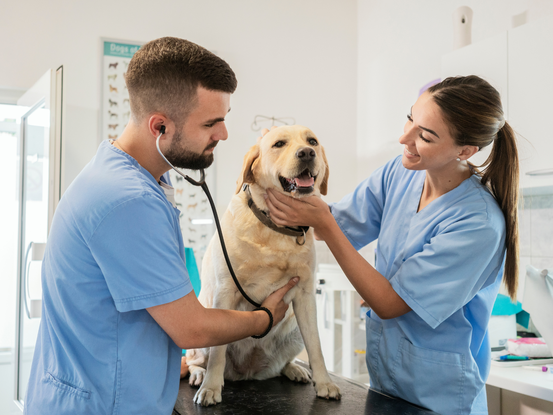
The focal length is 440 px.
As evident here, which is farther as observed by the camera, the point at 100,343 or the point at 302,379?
the point at 302,379

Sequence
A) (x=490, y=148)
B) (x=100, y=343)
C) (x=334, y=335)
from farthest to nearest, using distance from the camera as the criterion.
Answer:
(x=334, y=335)
(x=490, y=148)
(x=100, y=343)

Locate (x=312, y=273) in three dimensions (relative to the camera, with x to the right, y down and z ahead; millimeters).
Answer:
(110, 203, 1349)

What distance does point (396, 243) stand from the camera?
1289 millimetres

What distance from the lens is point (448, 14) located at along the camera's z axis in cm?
303

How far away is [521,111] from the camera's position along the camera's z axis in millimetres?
2004

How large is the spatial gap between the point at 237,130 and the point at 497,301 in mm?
2381

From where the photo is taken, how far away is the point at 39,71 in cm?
309

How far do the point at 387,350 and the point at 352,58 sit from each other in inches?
135

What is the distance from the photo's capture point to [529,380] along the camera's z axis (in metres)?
1.68

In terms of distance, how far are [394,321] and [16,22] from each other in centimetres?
319

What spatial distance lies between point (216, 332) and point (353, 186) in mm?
3318

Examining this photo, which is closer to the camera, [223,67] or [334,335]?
[223,67]

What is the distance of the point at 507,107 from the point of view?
6.81 feet

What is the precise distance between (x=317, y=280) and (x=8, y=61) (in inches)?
105

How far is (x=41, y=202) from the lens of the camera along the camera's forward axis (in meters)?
2.73

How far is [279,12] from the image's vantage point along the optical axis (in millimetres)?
3859

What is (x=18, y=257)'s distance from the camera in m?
2.95

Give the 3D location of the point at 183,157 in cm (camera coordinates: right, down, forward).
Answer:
(-20, -11, 96)

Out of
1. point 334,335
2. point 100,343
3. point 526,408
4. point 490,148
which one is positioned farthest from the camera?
point 334,335

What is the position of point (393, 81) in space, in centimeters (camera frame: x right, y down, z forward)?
(97, -105, 363)

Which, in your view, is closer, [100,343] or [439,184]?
[100,343]

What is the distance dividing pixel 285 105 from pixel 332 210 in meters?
2.51
